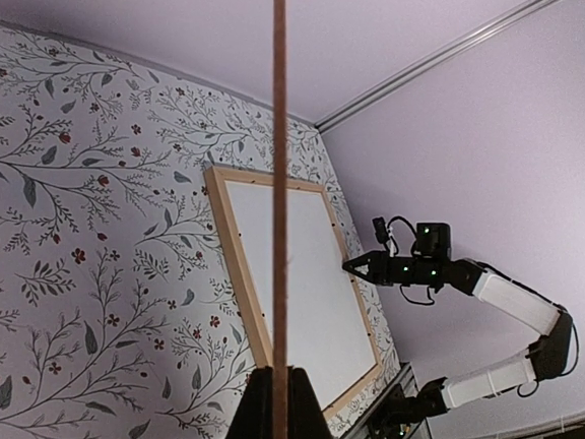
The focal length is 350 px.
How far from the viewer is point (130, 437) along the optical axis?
285mm

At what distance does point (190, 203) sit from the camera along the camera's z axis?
1.595ft

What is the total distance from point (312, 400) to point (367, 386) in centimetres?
68.8

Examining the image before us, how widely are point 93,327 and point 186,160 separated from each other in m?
0.294

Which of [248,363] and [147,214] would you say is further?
[248,363]

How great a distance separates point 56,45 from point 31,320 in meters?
0.378

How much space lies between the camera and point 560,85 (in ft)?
2.108

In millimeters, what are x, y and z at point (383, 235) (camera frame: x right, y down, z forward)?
(193, 34, 718)

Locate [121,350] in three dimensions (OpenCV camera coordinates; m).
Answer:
(-0.181, 0.142, 0.322)

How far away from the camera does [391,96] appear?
909 mm

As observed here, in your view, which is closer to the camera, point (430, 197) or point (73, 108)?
point (73, 108)

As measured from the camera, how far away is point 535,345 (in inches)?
20.50

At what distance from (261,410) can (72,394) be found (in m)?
0.306

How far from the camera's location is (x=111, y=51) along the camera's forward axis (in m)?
0.457

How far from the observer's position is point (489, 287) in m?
0.570

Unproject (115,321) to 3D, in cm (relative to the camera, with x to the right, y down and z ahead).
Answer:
(-19.0, 11.2, 33.1)

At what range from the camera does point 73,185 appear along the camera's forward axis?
346 mm

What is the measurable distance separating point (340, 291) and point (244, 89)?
1.578ft

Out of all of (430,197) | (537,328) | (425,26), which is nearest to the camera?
(537,328)

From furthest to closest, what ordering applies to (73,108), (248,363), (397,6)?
(397,6) → (248,363) → (73,108)

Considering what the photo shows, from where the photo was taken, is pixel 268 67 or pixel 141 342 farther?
pixel 268 67

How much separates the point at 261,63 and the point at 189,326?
0.520 m

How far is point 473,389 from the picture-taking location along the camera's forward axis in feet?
1.857
